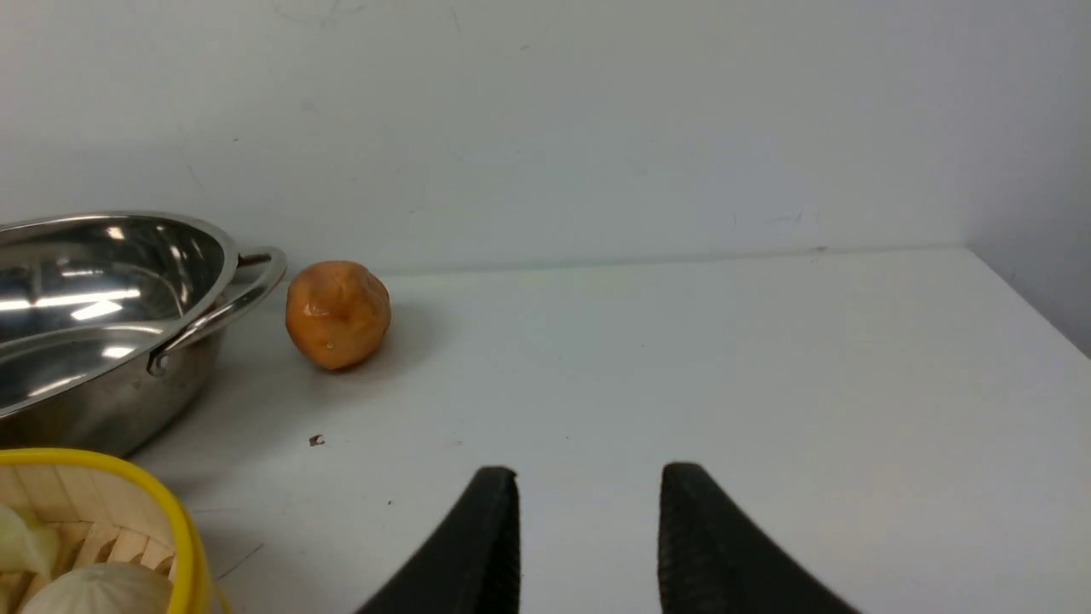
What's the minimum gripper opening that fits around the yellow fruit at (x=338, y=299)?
62 mm
